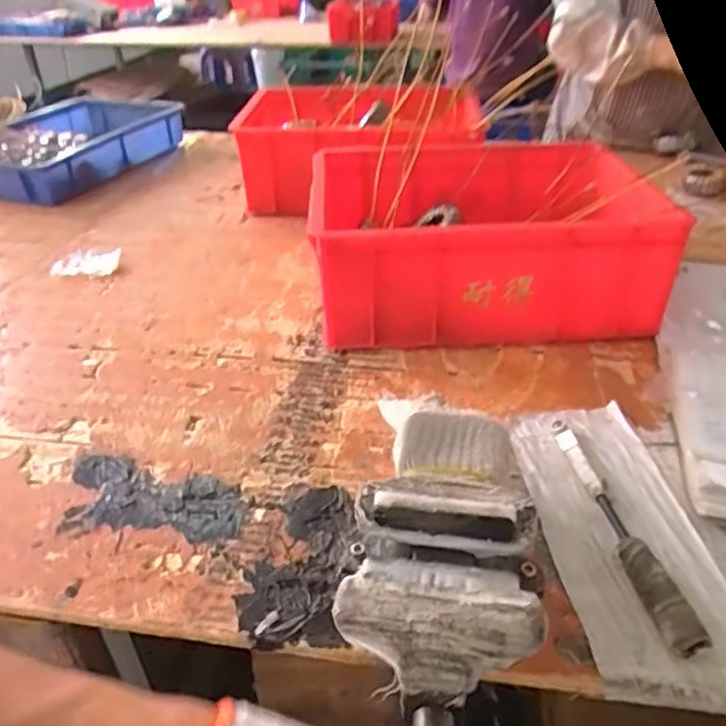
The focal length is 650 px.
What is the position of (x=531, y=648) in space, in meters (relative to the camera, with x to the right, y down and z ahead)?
(0.085, 0.144, 0.327)

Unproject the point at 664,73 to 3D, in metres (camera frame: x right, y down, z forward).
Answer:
(0.526, -0.505, 1.132)

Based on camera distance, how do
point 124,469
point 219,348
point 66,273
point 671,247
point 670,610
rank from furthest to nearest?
point 66,273 > point 219,348 > point 671,247 > point 124,469 > point 670,610

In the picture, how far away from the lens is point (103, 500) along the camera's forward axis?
1.835 ft

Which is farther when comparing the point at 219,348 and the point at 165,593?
the point at 219,348

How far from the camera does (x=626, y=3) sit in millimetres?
1095

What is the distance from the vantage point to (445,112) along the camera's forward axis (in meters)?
1.132

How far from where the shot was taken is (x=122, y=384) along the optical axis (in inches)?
27.58

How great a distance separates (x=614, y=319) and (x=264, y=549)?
1.536 feet

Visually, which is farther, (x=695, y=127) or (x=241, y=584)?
(x=695, y=127)

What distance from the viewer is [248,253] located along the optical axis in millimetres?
947

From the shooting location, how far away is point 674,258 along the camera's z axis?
0.692 m

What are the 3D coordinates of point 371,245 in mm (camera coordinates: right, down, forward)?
(8, -119, 656)

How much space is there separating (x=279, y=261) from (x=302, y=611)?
57.1 cm

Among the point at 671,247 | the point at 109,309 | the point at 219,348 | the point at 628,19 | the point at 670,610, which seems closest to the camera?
the point at 670,610

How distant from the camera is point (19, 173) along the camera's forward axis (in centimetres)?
110.5

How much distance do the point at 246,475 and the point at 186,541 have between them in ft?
0.268

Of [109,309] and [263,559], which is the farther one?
[109,309]

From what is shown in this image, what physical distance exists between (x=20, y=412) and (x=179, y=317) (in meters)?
0.220

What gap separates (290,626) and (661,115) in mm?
1142

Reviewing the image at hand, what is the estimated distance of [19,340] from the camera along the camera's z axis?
0.780m

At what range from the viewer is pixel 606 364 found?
71.4 centimetres
